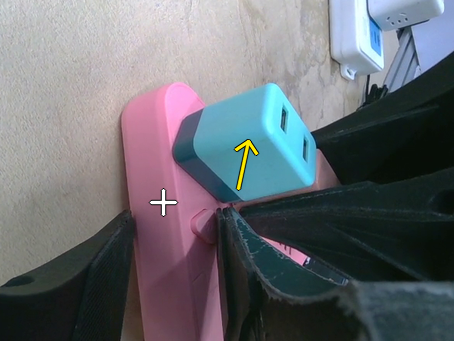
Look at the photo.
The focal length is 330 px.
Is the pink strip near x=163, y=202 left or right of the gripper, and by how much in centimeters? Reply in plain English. Just about 0.6 cm left.
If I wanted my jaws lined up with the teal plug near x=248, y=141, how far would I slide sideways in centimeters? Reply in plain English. For the teal plug near x=248, y=141: 2.5 cm right.
